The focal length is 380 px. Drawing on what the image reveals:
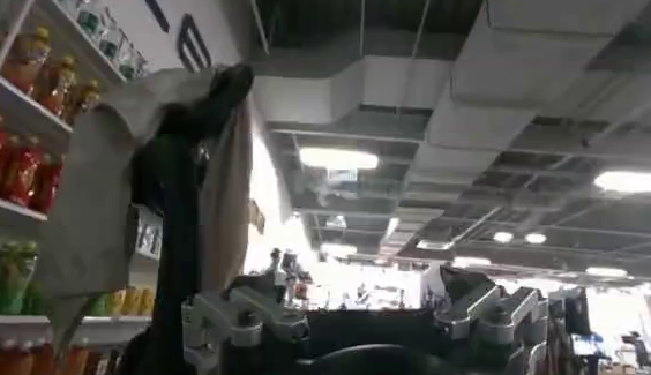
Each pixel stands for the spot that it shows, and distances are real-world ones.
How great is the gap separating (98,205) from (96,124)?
0.260ft

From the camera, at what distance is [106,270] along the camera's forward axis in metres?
0.341

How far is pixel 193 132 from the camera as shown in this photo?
40.5 cm

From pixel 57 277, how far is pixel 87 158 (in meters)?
0.106

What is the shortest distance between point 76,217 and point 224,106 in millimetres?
175

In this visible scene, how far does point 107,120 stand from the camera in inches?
14.20

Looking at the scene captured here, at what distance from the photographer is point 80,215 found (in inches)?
13.25

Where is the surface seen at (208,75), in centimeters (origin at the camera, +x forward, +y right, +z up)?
(43.1, -13.3, 12.7)

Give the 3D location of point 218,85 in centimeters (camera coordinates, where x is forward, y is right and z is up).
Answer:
(42.0, -11.8, 11.2)

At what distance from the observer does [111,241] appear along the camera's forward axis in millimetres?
345

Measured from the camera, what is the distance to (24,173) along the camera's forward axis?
0.741m

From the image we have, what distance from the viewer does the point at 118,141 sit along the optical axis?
1.173 ft

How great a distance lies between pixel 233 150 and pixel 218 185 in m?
0.044

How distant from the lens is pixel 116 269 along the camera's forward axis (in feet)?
1.138

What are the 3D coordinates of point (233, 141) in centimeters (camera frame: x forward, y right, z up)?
(43.0, -10.4, 5.2)

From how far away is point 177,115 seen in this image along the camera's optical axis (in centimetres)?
40.4
